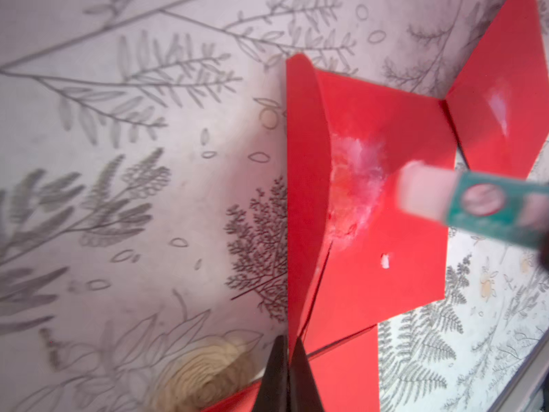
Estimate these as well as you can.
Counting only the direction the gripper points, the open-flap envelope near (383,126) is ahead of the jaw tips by 4.5 centimetres.
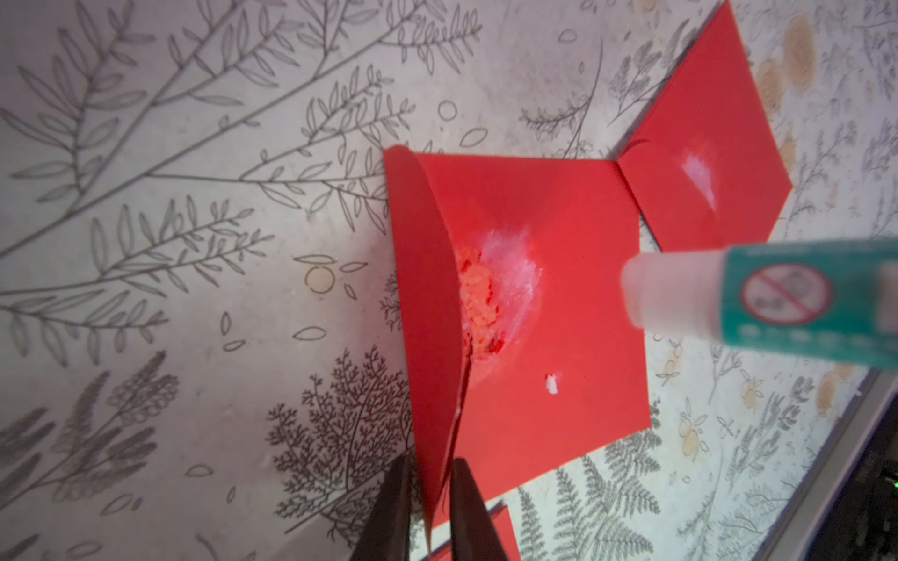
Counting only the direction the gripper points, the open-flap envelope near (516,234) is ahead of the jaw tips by 4.0 centimetres.
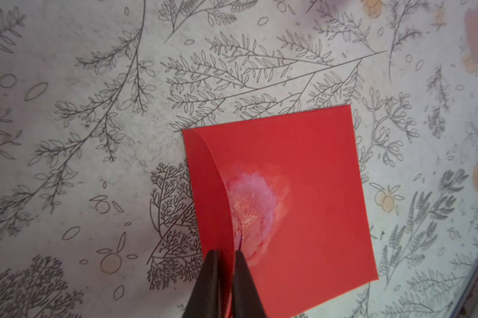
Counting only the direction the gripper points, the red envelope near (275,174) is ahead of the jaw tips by 2.9 centimetres.
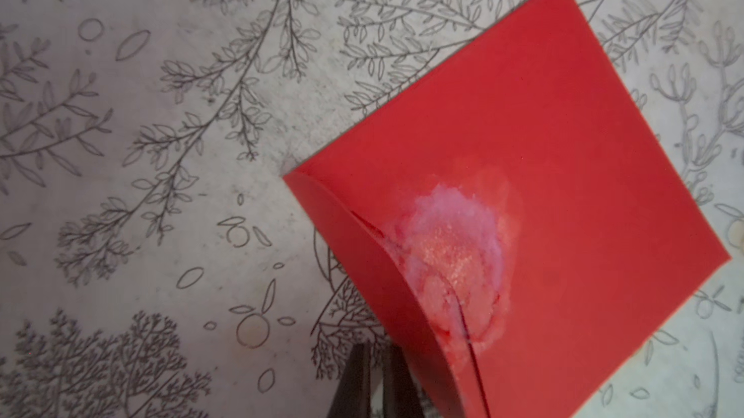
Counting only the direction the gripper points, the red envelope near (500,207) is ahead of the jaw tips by 2.6 centimetres.
